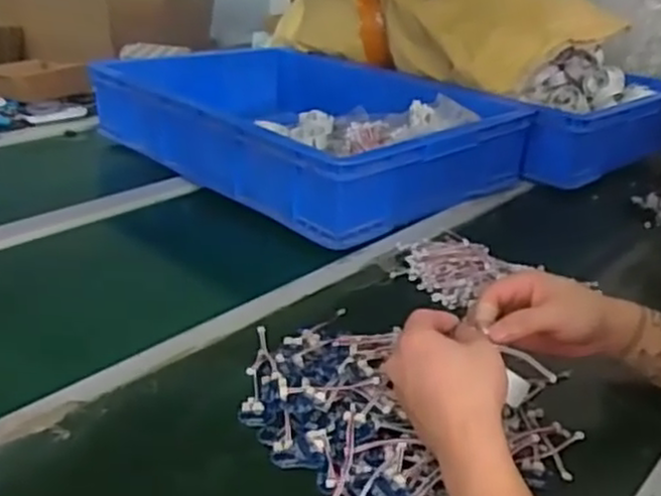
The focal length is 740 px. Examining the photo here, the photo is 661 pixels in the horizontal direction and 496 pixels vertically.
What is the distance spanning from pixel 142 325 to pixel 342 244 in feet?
1.062

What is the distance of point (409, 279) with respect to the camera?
84.1 centimetres

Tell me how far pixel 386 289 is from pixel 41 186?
77.1 cm

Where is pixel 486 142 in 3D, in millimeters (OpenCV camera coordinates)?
(221, -149, 1053)

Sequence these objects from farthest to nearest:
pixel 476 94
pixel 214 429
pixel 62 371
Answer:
pixel 476 94
pixel 62 371
pixel 214 429

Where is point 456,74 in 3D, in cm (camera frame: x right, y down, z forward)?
(20.6, -28.4, 121.3)

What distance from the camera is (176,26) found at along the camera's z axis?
2.394 metres

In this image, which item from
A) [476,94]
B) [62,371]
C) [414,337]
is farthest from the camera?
[476,94]

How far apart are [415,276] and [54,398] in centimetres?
41.3

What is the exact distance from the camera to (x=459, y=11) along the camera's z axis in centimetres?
120.1

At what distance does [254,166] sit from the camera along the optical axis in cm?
98.0

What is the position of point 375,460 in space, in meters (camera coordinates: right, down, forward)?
(0.033, 0.156, 0.549)

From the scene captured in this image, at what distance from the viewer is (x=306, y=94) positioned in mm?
1370

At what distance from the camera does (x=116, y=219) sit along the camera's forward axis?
103.7 centimetres

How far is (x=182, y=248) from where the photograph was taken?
104.9 centimetres

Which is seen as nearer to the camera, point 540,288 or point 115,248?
point 540,288

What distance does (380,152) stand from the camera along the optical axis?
2.950 feet

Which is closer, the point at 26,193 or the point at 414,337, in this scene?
the point at 414,337

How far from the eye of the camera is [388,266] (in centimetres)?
85.7

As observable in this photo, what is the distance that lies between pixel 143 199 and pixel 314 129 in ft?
0.892

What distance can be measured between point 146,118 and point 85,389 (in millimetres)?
619

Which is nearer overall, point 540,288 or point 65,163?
point 540,288

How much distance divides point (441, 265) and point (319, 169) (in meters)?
0.181
